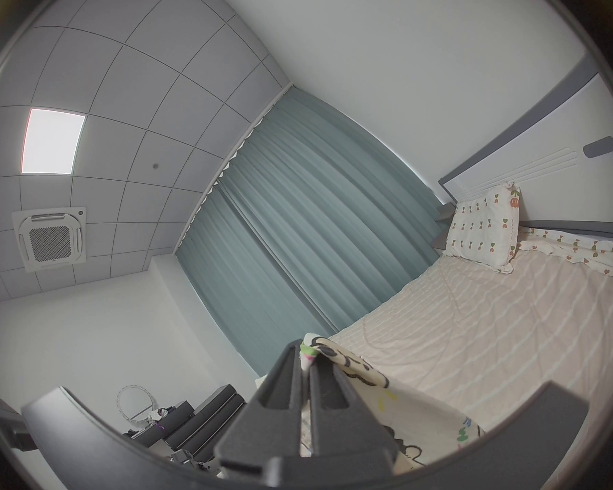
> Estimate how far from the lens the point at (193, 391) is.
1.74 metres
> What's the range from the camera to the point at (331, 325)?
1.85 metres
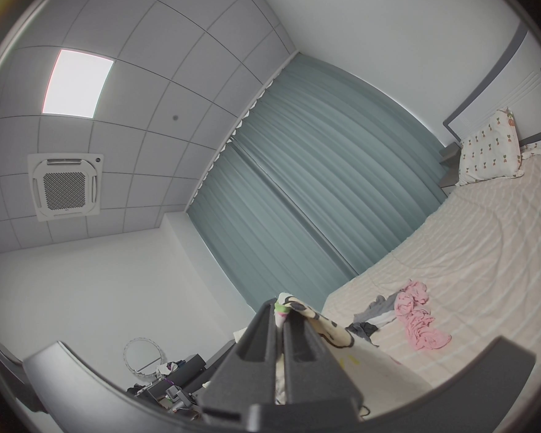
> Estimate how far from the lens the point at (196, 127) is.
1.80 metres
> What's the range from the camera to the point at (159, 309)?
1.75 metres
